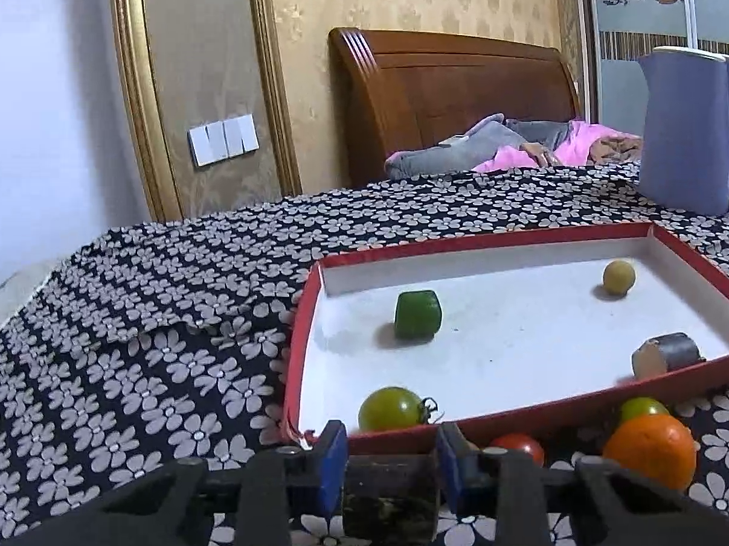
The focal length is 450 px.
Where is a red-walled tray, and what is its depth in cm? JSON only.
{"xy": [709, 382], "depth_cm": 21.6}
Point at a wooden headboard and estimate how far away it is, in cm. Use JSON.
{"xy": [443, 94], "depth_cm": 140.2}
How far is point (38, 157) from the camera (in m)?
0.664
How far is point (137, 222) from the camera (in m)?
0.884
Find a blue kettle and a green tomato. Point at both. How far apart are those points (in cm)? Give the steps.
Blue kettle: at (697, 130), depth: about 46.1 cm
Green tomato: at (391, 409), depth: about 21.6 cm
Offset in the image plane: about 50.4 cm
Depth offset = 46.1 - 21.6 = 24.5 cm
Distance = sqrt(offset in the image plane^2 + depth offset^2) = sqrt(50.4^2 + 24.5^2) = 56.0 cm
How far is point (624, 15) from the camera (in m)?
2.569
